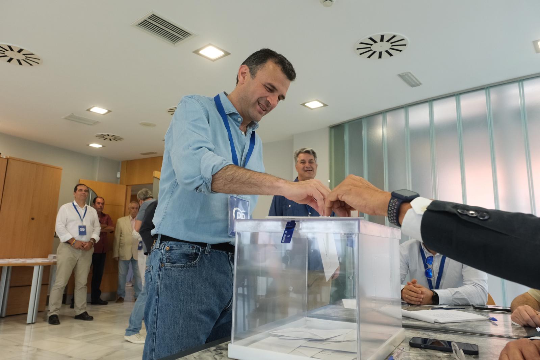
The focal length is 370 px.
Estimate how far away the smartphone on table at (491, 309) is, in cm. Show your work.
Edges: (472, 306), (510, 310)
Actual span ≈ 17.3 cm
Span in pixels = √((510 - 472)² + (310 - 306)²) = 38 px
Depth = focal length × actual span / span in pixels = 370 × 17.3 / 38 = 168.4 cm
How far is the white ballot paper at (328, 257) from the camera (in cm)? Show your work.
Edges: (325, 233), (333, 277)
Actual span ≈ 9.1 cm
Span in pixels = √((333 - 325)² + (277 - 233)²) = 45 px
Depth = focal length × actual span / span in pixels = 370 × 9.1 / 45 = 74.8 cm
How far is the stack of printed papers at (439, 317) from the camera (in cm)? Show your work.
Edges: (402, 316), (485, 316)
Actual span ≈ 28.6 cm
Span in pixels = 485 - 402 = 83 px
Depth = focal length × actual span / span in pixels = 370 × 28.6 / 83 = 127.5 cm
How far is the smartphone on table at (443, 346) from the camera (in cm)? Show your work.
Edges: (409, 341), (478, 350)
Actual span ≈ 15.1 cm
Span in pixels = √((478 - 409)² + (350 - 341)²) = 70 px
Depth = focal length × actual span / span in pixels = 370 × 15.1 / 70 = 79.8 cm
